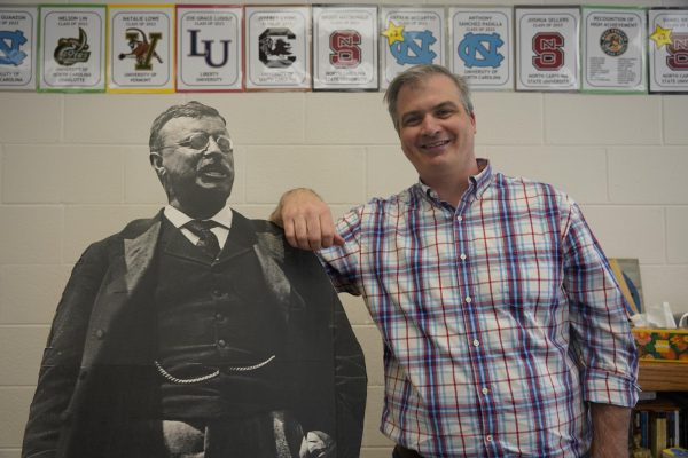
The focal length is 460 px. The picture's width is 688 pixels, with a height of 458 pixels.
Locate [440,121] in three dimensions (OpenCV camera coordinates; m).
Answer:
(0.24, -0.27, 1.15)

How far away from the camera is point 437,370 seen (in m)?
1.05

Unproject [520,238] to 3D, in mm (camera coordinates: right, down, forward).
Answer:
(417, 23, 1094)

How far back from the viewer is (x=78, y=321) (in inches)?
37.6

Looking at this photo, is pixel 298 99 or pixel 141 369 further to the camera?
pixel 298 99

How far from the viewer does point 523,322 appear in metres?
1.06

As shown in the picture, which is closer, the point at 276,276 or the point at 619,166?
the point at 276,276

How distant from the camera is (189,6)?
167 centimetres

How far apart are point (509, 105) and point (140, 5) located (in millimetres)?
1392

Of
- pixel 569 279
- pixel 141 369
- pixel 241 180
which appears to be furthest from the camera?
pixel 241 180

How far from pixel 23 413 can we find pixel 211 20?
5.09 feet

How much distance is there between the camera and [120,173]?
165cm

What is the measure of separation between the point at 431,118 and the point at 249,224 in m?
0.52

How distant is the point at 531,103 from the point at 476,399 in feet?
3.76

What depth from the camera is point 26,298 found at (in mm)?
1636

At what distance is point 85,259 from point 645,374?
156 cm

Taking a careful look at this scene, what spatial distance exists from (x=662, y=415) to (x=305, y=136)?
154cm

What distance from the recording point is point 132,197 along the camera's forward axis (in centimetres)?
164

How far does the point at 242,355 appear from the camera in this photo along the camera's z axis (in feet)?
3.16

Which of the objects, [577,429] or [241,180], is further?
[241,180]

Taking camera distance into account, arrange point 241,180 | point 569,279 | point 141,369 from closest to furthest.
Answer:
1. point 141,369
2. point 569,279
3. point 241,180

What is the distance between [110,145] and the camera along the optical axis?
1.65 m

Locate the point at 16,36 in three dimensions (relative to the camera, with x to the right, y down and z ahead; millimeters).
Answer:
(-1184, -699, 1671)
